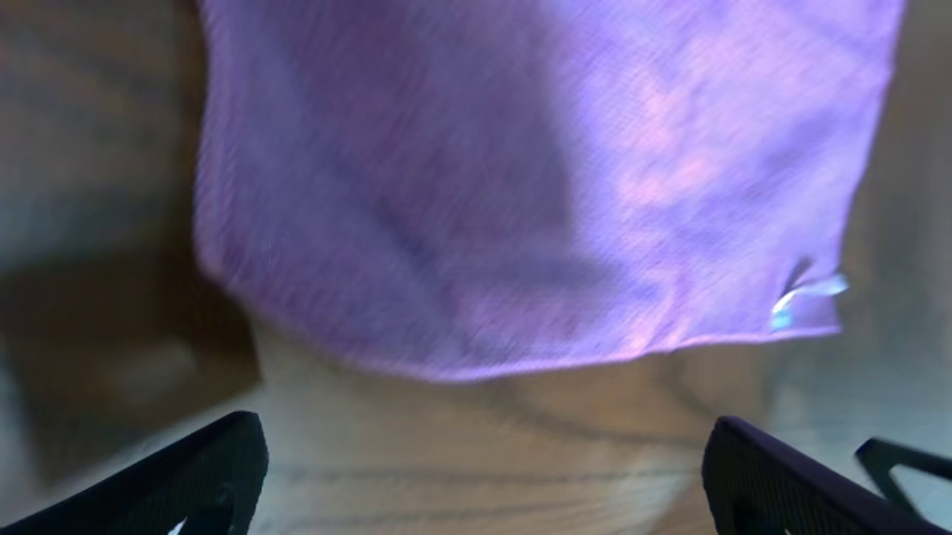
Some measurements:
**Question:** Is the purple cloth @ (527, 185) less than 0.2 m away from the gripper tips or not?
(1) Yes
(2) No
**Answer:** (1) Yes

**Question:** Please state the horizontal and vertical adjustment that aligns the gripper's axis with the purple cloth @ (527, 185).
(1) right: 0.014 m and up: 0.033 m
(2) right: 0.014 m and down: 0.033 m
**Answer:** (1) right: 0.014 m and up: 0.033 m

